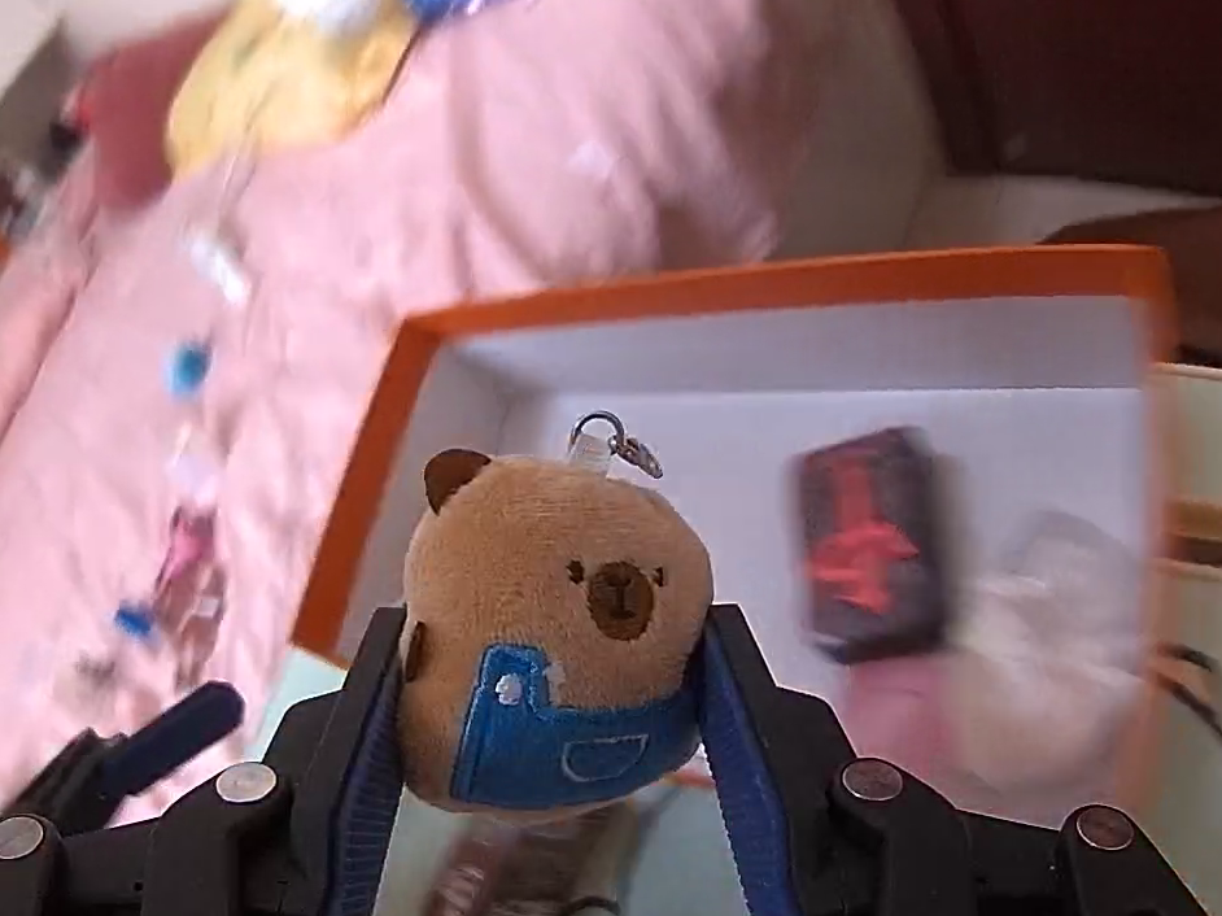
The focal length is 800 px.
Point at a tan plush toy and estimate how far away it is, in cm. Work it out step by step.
Location: (558, 592)
Opposite edges: (405, 624), (693, 653)
Span in pixels = sqrt((693 - 405)^2 + (653 - 624)^2) = 289 px
True span ≈ 4.0 cm
Depth = focal length * true span / span in pixels = 800 * 4.0 / 289 = 11.1 cm
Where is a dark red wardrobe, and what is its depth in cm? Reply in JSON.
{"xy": [1113, 12], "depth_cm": 55.0}
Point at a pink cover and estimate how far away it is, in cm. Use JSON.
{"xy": [616, 123], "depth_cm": 51.2}
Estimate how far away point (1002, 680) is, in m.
0.180
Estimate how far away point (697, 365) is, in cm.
27.0
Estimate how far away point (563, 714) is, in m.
0.098
